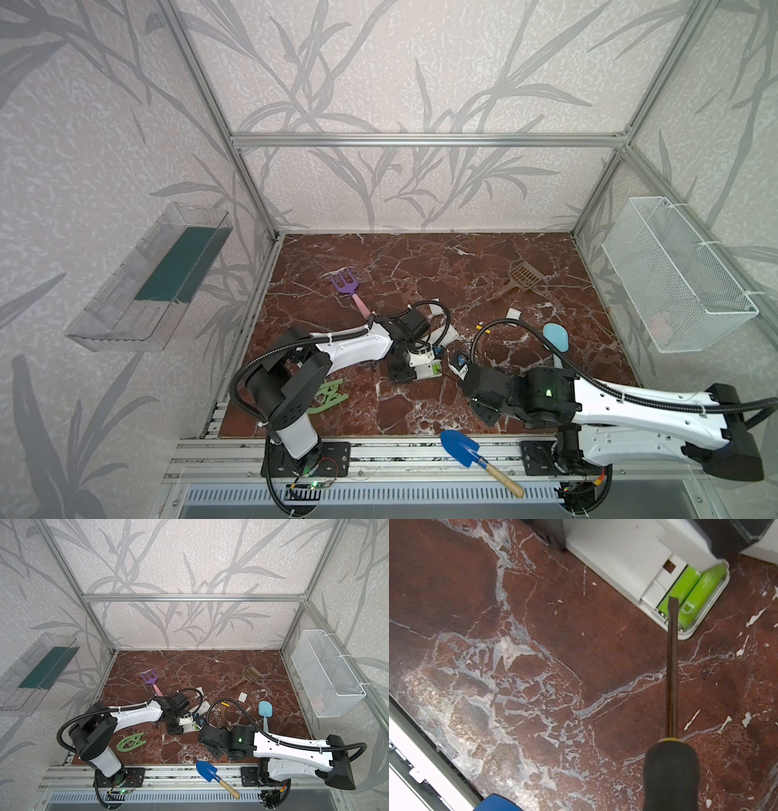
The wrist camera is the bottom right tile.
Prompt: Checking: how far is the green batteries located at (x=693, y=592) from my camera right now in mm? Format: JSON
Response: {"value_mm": 207}

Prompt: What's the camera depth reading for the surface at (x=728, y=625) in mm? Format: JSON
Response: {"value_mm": 218}

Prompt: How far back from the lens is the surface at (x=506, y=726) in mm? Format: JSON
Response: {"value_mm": 227}

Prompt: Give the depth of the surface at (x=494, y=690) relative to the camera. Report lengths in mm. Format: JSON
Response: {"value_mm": 231}

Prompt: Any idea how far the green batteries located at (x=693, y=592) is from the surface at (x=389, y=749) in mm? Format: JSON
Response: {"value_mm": 199}

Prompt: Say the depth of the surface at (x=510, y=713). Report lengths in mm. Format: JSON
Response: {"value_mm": 227}

